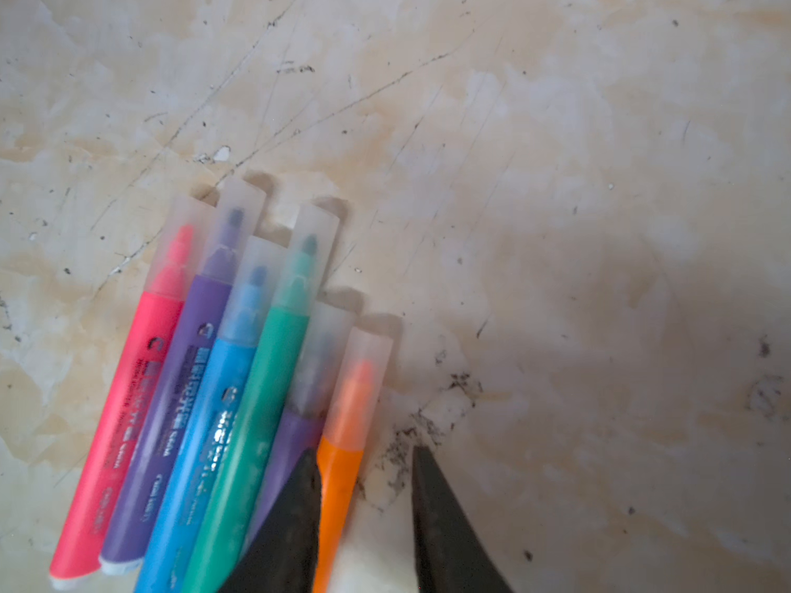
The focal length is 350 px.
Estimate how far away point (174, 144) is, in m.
0.149
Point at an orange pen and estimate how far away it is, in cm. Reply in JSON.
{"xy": [367, 354], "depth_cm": 12.8}
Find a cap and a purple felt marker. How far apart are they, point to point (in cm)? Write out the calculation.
Cap: at (332, 321), depth ≈ 13.1 cm
Purple felt marker: at (242, 199), depth ≈ 13.7 cm
Offset across the image ≈ 5.7 cm
Depth offset = 13.7 − 13.1 = 0.6 cm
Straight-line distance = √(offset across the image² + depth offset²) = √(5.7² + 0.6²) = 5.7 cm
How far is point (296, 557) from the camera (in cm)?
6.9
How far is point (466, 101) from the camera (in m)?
0.138
